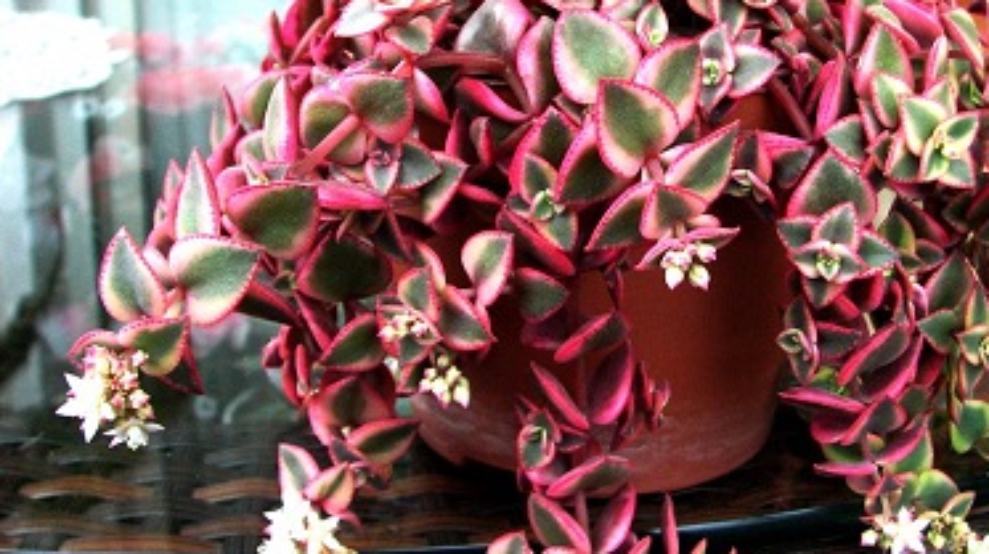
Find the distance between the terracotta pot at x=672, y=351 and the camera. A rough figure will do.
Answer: 56 cm
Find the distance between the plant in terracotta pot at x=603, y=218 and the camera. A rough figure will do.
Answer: 49 cm
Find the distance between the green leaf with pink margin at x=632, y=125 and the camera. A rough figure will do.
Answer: 48 cm
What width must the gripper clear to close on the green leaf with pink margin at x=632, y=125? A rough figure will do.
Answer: 2 cm
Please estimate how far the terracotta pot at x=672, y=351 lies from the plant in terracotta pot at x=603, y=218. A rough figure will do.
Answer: 8 cm
